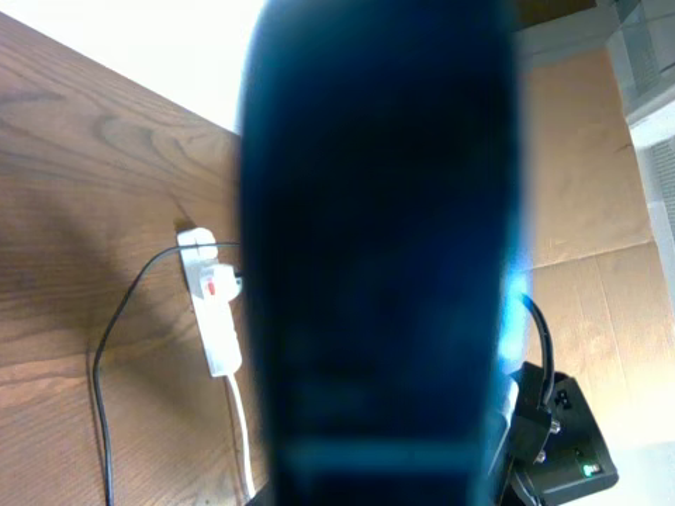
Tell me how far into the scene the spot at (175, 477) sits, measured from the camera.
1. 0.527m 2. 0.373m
1
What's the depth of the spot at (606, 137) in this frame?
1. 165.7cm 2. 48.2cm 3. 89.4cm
3
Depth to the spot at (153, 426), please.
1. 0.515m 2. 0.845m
1
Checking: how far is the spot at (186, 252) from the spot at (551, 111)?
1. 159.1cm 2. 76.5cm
2
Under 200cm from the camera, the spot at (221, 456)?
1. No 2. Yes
2
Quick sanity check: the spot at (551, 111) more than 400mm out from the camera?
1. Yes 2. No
1
